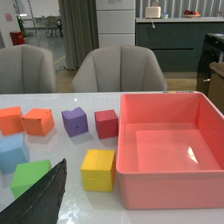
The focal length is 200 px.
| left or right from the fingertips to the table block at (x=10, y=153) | Left |
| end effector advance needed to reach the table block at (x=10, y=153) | 26.2 cm |
